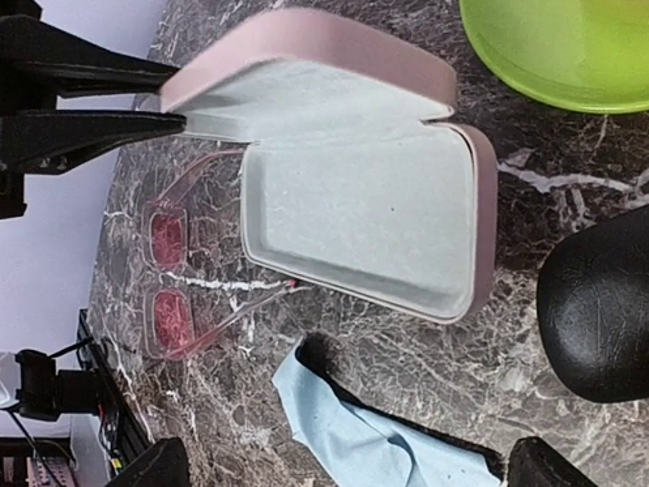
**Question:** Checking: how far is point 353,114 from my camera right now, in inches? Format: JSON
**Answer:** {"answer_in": 6.1}

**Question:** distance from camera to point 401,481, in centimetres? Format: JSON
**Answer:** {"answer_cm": 19.4}

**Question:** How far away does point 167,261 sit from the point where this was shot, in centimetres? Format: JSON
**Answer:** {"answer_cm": 43.9}

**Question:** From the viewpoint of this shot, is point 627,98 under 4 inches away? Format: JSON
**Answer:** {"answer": false}

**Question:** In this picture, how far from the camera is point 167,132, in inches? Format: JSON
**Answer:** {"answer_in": 7.0}

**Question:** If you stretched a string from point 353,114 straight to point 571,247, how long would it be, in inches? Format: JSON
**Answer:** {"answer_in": 3.5}

